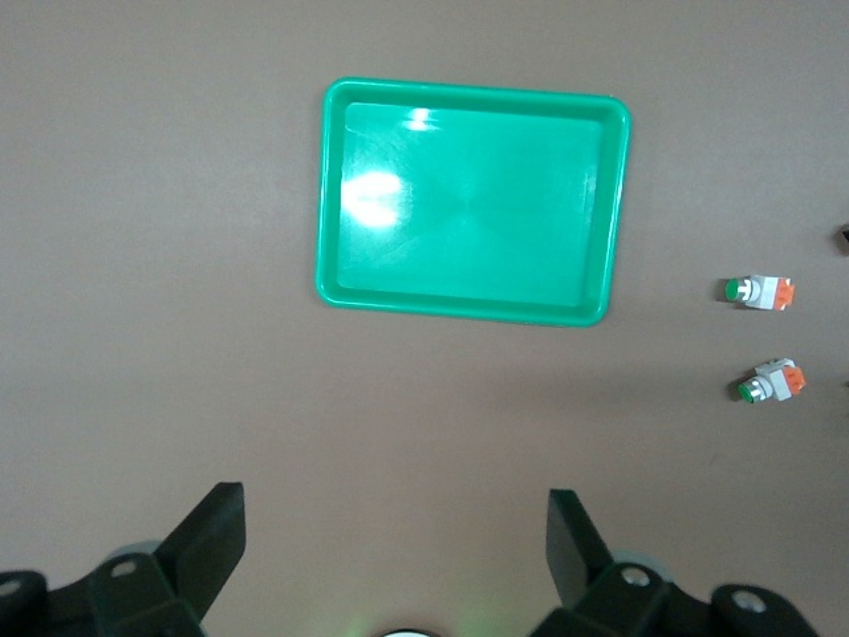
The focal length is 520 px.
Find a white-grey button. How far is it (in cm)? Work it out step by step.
Location: (759, 292)
Edges: (758, 310), (760, 275)
Span in pixels = √((760 − 758)² + (310 − 275)²) = 35 px
Real span ≈ 3.9 cm
Depth = focal length × real span ÷ span in pixels = 520 × 3.9 ÷ 35 = 57.9 cm
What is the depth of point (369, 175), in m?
0.594
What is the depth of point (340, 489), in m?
0.654
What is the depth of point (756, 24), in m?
0.558
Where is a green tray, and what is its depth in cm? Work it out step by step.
Location: (471, 92)
Edges: (320, 190), (618, 214)
Span in pixels = √((618 − 320)² + (214 − 190)²) = 299 px
Real span ≈ 33.6 cm
Depth = focal length × real span ÷ span in pixels = 520 × 33.6 ÷ 299 = 58.4 cm
